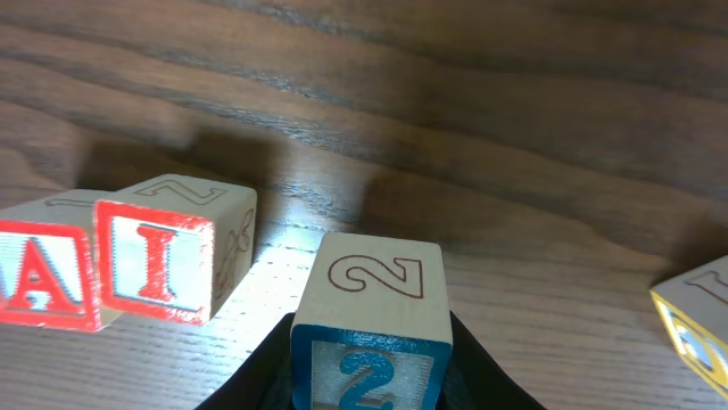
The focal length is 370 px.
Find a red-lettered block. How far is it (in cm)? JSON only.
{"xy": [49, 280], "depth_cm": 9.5}
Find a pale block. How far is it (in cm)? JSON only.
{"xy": [372, 330], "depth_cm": 7.1}
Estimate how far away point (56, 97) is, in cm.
11.2
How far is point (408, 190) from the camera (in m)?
0.11
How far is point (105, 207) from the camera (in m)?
0.09
